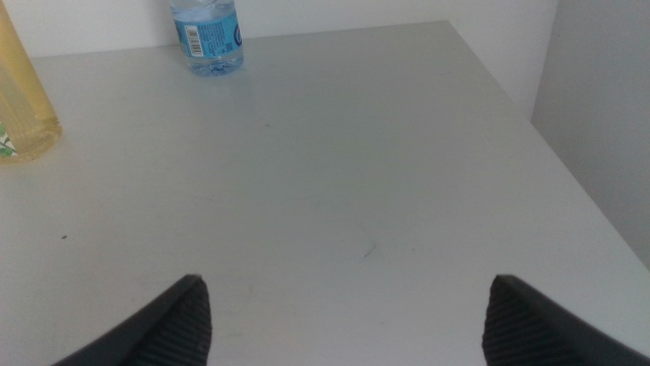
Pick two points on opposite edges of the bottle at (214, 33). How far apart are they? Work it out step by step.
Physical size ≈ 6.5 cm
Edge pixels: (180, 41), (238, 28)
Size in pixels = √((238 - 180)² + (41 - 28)²) = 59 px
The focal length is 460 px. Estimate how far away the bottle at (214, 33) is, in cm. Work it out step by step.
Distance = focal length × physical size / size in pixels = 460 × 6.5 / 59 = 50.7 cm
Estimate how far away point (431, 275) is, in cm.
27.7
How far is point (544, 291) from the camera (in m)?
0.26
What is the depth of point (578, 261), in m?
0.28
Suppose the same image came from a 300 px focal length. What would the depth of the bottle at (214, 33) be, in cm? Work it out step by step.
Distance = focal length × physical size / size in pixels = 300 × 6.5 / 59 = 33.1 cm
